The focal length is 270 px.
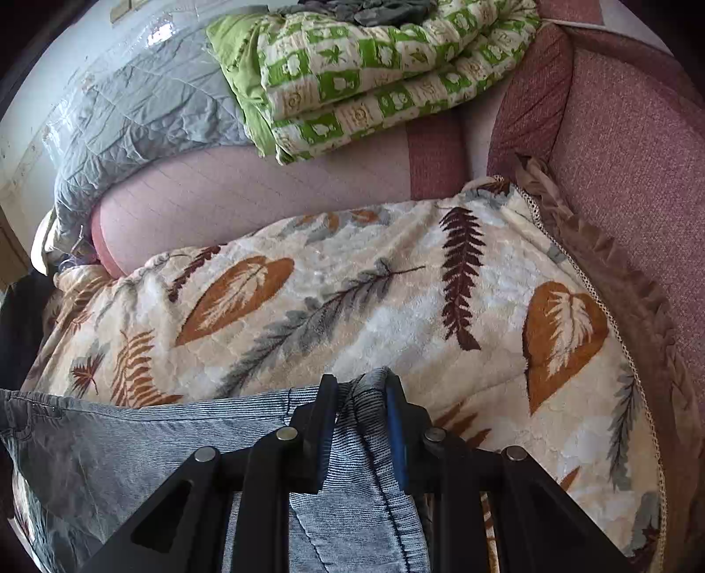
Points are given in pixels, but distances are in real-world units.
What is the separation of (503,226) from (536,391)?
0.730 ft

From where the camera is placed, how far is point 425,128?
321 millimetres

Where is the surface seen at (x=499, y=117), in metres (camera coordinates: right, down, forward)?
(0.210, -0.288, 0.286)

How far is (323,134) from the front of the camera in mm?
262

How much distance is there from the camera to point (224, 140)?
29.9 centimetres

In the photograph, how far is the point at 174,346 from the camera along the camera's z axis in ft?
0.86

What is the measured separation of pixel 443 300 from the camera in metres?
0.25

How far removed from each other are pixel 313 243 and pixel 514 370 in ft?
0.90

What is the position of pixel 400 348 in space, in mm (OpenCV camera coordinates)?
(37, 32, 227)

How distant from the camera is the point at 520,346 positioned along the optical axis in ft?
0.69

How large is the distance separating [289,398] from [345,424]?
33 millimetres

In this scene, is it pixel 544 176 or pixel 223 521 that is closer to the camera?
pixel 223 521

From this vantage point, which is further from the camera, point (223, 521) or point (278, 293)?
point (278, 293)

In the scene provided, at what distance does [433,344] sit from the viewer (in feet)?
0.74

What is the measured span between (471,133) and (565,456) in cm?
44.2

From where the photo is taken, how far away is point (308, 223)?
1.226 ft

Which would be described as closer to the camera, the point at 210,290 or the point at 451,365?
the point at 451,365

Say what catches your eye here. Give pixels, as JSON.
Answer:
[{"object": "pants", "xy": [132, 450]}, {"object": "pink sofa", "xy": [639, 146]}, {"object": "folded green quilt", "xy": [366, 71]}]
